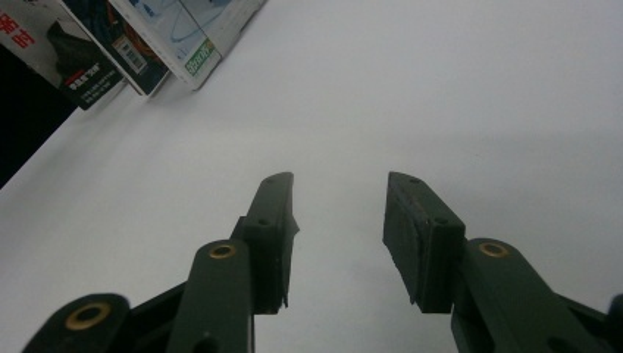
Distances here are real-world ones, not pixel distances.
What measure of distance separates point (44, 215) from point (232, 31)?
287mm

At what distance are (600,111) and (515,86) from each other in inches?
1.56

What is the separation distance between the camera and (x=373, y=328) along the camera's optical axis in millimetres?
135

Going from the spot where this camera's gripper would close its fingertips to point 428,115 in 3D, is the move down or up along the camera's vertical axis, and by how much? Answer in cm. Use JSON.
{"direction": "up", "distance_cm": 4.2}

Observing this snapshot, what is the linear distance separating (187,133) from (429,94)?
0.219 metres

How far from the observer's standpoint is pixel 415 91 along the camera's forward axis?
202 mm

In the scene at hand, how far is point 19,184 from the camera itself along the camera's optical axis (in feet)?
1.415

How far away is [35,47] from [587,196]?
528mm

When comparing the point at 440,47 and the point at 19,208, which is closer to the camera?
the point at 440,47

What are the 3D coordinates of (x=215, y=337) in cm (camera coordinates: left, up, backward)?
(1.4, -2.4, -4.8)

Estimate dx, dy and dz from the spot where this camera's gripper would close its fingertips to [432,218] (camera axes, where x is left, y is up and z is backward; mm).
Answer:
(-19, -3, 39)

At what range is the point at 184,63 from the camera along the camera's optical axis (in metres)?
0.324

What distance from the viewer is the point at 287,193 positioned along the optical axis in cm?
9.3

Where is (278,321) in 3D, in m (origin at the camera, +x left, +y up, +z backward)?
(0.016, -0.071, -0.156)

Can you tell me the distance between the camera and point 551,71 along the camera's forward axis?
0.167m

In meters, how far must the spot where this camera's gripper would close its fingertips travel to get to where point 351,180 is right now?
0.074

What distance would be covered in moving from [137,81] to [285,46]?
0.187 metres

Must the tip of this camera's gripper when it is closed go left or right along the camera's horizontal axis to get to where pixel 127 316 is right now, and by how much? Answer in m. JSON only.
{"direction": "left", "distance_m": 0.041}

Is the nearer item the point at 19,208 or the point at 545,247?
the point at 545,247

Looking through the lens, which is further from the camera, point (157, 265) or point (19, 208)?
point (19, 208)

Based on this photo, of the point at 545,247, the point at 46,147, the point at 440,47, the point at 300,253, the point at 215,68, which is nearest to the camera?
the point at 545,247

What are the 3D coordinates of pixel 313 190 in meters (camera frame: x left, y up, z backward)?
(-0.002, -0.008, -0.193)

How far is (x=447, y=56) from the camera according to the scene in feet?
0.680

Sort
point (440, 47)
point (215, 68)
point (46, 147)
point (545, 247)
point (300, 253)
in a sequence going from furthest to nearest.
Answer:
point (46, 147), point (215, 68), point (440, 47), point (300, 253), point (545, 247)

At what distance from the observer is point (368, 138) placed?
0.197 m

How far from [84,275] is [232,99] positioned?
0.190 meters

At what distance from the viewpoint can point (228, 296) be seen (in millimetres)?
57
